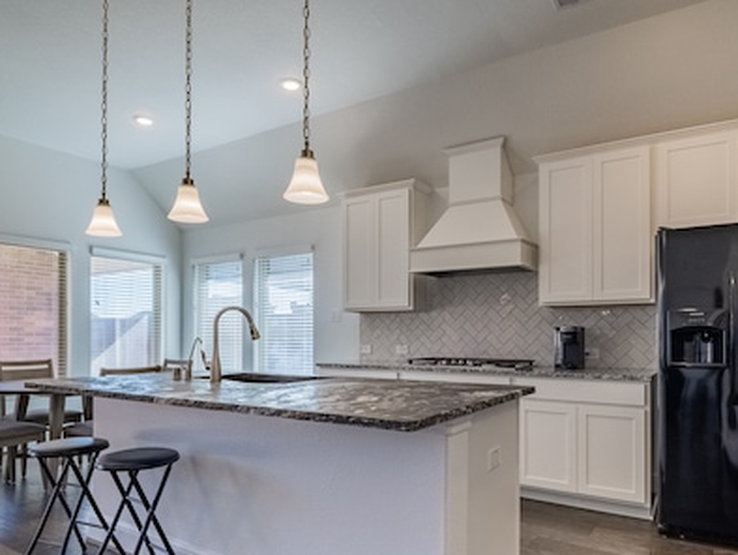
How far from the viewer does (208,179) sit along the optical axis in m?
5.94

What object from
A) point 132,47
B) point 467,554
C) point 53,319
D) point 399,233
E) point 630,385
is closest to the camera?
point 467,554

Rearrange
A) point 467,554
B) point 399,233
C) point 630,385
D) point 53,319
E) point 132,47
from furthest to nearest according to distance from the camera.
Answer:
point 53,319 → point 399,233 → point 132,47 → point 630,385 → point 467,554

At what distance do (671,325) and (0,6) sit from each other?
4.29 meters

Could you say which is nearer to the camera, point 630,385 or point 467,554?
point 467,554

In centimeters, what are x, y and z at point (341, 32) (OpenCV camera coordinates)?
(-15, -148, 335)

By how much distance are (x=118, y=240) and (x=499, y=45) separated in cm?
472

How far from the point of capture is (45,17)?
344cm

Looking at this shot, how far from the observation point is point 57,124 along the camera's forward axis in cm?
505

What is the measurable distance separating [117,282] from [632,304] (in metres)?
5.46

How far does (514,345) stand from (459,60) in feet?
7.29

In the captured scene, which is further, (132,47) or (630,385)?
(132,47)

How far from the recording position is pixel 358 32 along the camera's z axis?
335 centimetres

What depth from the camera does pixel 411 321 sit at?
4900 millimetres

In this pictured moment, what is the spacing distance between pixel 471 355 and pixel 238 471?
2701mm

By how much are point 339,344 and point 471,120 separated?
257cm

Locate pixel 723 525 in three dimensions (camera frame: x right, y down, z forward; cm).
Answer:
(195, 136, 254)

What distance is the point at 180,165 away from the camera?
583 centimetres

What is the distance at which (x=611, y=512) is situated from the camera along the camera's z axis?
3.10 meters

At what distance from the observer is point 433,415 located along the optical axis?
154 centimetres

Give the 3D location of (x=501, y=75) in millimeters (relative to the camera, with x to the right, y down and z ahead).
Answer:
(939, -1384, 3679)

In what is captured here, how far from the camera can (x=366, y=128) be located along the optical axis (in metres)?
4.52

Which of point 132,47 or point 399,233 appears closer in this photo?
point 132,47
